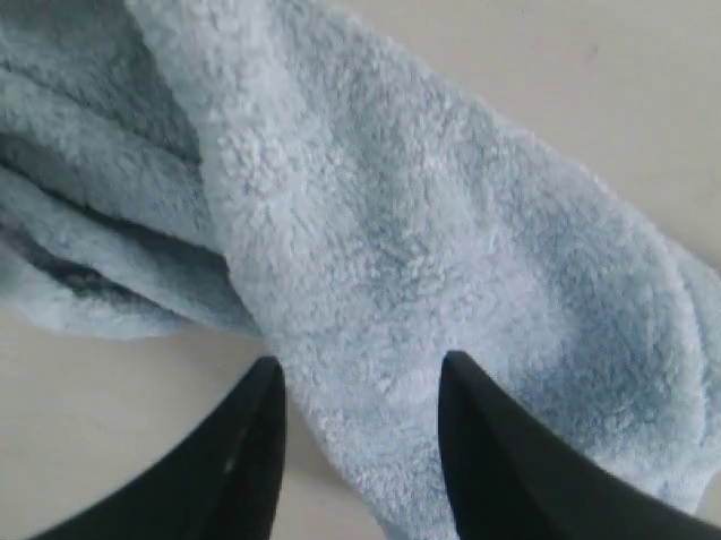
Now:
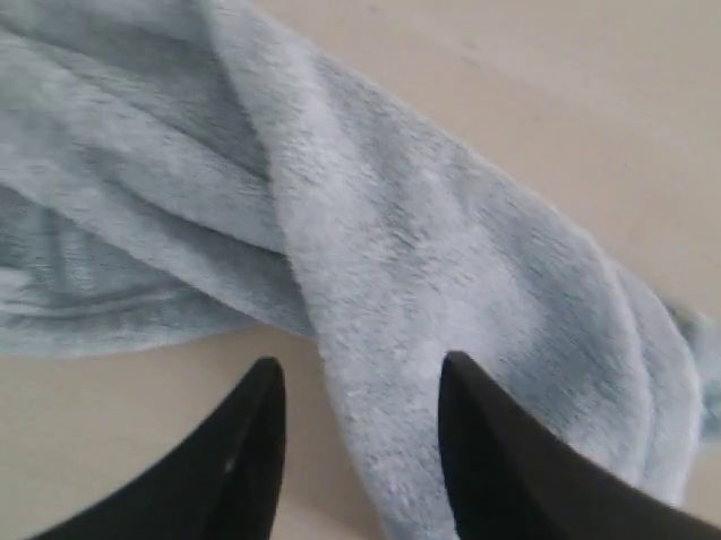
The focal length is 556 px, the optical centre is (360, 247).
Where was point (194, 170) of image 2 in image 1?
[96, 157]
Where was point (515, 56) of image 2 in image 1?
out of view
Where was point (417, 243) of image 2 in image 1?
[408, 259]
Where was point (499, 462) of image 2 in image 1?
on the gripper
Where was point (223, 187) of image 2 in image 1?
[140, 179]
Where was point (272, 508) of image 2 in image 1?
on the gripper
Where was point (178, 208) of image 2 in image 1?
[91, 202]
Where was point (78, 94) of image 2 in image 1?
out of view
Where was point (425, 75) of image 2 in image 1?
out of view
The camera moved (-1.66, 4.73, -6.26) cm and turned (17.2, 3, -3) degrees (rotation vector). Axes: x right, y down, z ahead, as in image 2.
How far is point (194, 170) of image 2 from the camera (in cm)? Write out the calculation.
In image 1: (96, 157)
Lens distortion: small
Without the rotation = (96, 157) rotated by (-17.2, -3, 3) degrees = (62, 310)
Shift in y = 310 − 170 = 140 px
Pixels from centre = 310 − 247 = 63 px
Depth = (focal length × move down − pixels from centre × move ahead) ÷ shift = (556 × 4.73 − 63 × (-6.26)) ÷ 140 = (2629.88 − (-394.38)) ÷ 140 = 3024.26 ÷ 140 = 21.6 cm
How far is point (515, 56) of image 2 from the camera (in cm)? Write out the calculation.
In image 1: out of view, so can't triangulate
Depth by eye ≈ 22.9 cm
